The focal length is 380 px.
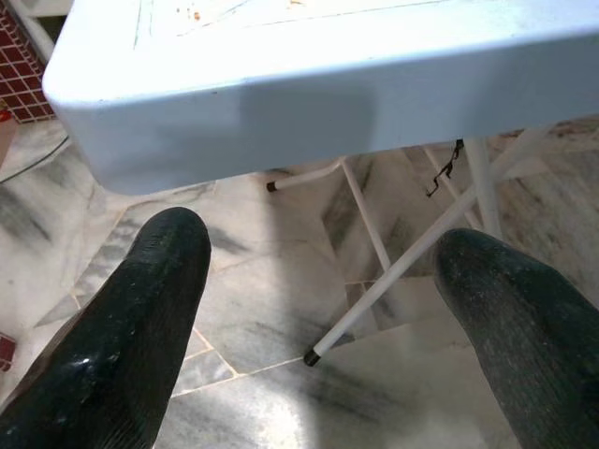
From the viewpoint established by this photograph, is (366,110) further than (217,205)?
No

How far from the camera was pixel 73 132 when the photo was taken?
116 millimetres

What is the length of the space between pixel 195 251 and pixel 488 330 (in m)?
0.068

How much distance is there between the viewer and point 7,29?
1.039 metres

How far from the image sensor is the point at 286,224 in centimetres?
93.4

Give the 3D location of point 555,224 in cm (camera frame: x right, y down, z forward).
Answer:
(62.5, -0.2, 90.2)

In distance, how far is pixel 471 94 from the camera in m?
0.128

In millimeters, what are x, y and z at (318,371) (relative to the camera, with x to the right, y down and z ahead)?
(37, 288, 736)

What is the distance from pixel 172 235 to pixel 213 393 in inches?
28.85

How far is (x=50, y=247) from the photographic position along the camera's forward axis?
95.1 centimetres

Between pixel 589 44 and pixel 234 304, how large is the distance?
0.776 m

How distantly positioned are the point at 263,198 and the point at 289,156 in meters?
0.862

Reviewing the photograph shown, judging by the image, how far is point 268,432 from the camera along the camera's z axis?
68.6 centimetres

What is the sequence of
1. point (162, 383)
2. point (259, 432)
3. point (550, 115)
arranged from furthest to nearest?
point (259, 432) > point (550, 115) > point (162, 383)

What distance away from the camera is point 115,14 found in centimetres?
14.3

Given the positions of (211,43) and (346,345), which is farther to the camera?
(346,345)

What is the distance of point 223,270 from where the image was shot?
86.9 centimetres

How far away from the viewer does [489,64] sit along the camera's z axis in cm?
12.1

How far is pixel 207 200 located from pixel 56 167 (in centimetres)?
51.7

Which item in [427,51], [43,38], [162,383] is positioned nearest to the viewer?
[162,383]

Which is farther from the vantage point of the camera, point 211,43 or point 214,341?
point 214,341

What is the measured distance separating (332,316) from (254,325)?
168 mm

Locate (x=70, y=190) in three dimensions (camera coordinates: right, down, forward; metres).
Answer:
(-0.657, -0.102, 1.065)
